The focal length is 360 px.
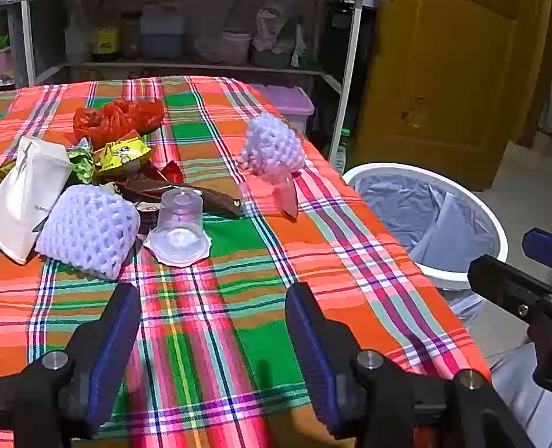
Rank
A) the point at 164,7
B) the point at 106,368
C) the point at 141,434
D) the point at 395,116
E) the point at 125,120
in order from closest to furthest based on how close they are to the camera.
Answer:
the point at 106,368 < the point at 141,434 < the point at 125,120 < the point at 164,7 < the point at 395,116

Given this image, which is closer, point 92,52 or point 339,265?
point 339,265

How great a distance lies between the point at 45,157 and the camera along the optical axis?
0.687 feet

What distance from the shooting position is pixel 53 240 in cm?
19.9

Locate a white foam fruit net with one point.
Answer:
[89,228]

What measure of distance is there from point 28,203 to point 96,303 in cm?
8.9

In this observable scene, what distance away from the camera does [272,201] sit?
1.012 feet

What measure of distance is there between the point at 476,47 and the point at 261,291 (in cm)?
140.0

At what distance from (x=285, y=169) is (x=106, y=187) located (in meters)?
0.16

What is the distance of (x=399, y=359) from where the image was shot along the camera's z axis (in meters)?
0.20

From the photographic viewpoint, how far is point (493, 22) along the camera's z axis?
1055 millimetres

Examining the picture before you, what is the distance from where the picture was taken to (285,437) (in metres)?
0.15

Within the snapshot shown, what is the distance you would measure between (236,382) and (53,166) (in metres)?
0.19

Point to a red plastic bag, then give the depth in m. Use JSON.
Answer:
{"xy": [118, 117], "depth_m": 0.329}

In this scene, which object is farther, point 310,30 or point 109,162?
point 310,30

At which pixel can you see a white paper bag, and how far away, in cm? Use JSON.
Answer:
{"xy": [25, 193], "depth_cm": 20.2}

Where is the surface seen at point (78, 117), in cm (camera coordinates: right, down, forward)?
(-19.4, -10.6, 30.4)

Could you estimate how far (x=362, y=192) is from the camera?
512 mm

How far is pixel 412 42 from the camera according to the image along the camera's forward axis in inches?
42.54

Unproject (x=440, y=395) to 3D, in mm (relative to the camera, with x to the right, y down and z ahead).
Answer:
(42, 43, 75)

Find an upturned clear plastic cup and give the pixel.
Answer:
(180, 228)
